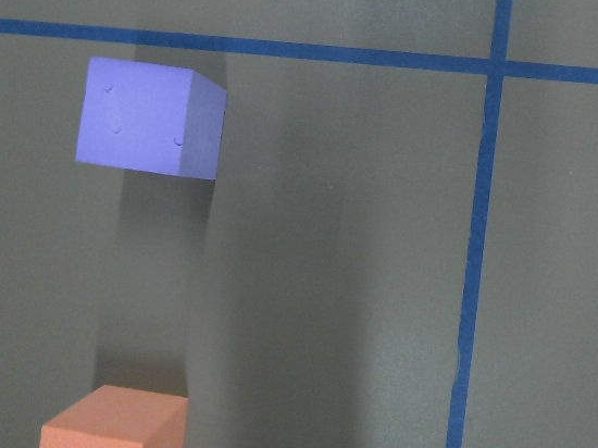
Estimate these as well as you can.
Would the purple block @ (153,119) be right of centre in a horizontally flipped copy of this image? yes
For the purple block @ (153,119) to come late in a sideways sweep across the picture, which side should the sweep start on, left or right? right
